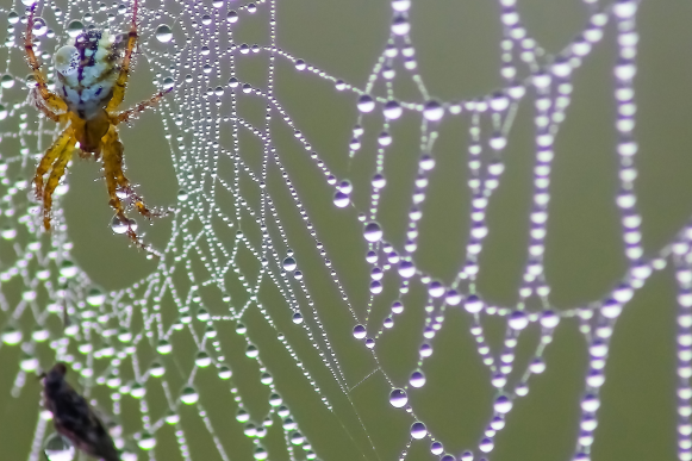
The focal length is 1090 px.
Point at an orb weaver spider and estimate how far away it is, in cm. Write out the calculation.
Location: (91, 114)
Opposite edges: (83, 31), (131, 241)
Span in pixels = sqrt((131 - 83)^2 + (241 - 31)^2) = 215 px
Real span ≈ 1.3 cm
Depth = focal length * real span / span in pixels = 1090 * 1.3 / 215 = 6.6 cm
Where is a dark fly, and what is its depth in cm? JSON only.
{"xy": [78, 419], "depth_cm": 5.2}
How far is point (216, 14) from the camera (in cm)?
7.1
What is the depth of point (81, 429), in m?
0.052
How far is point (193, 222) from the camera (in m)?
0.088
